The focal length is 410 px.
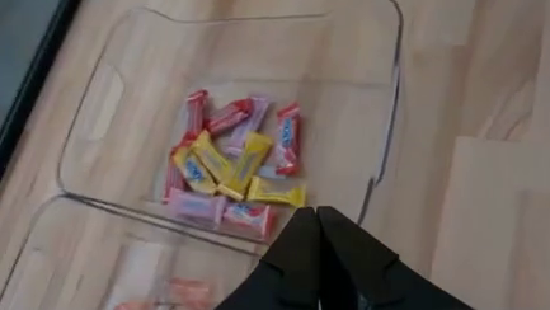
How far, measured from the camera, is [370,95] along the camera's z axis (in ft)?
1.150

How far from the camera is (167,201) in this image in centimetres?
39.9

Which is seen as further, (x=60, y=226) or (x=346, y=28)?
(x=60, y=226)

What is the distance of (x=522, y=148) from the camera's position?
28.9 cm

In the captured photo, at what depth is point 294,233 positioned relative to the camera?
0.088 meters

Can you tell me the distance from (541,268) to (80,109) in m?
0.499

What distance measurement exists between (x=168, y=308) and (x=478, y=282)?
9.94 inches

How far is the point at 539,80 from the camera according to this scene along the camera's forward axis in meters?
0.298

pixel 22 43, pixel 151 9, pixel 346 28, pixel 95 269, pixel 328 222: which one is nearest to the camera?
pixel 328 222

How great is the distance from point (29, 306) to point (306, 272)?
1.559ft

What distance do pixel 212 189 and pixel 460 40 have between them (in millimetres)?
245

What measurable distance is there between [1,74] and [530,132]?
2.590m

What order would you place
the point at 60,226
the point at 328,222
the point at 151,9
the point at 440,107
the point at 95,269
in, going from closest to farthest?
1. the point at 328,222
2. the point at 440,107
3. the point at 95,269
4. the point at 60,226
5. the point at 151,9

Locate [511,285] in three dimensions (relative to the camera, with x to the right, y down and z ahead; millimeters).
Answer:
(153, 84, 264)

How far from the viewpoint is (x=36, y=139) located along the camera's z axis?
52.8 cm

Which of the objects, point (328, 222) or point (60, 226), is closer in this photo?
point (328, 222)

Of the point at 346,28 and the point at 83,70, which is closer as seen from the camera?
the point at 346,28

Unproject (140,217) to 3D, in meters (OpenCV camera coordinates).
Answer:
(-0.135, 0.063, 0.412)

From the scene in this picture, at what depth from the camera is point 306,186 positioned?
34.7 cm

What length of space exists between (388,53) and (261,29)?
0.457 ft

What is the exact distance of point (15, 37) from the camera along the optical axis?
229.0 centimetres

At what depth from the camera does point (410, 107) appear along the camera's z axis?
13.08 inches

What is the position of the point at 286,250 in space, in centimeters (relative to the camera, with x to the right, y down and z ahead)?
(0.2, 1.8, 7.8)
